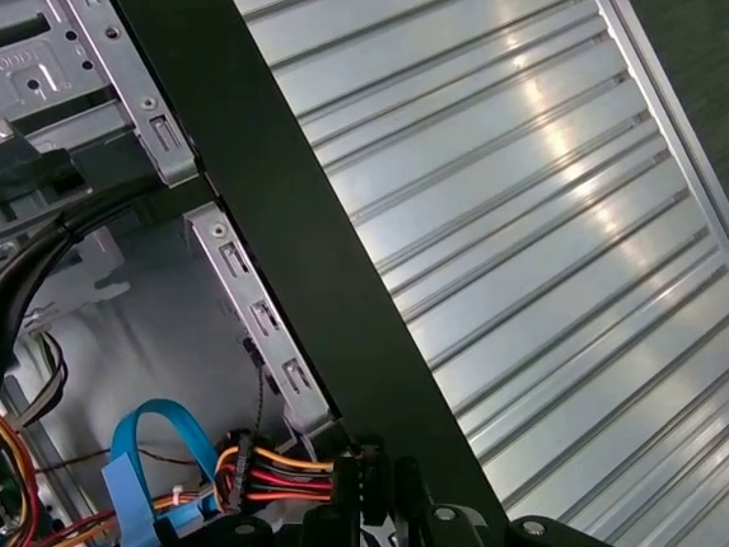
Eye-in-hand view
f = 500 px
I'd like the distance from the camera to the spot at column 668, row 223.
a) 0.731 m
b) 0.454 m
b
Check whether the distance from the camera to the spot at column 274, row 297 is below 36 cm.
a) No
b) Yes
b
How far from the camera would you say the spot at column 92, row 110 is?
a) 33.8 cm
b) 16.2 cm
b
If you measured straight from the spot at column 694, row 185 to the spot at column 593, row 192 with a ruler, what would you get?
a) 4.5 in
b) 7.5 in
a
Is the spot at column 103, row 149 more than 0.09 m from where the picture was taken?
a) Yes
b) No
a
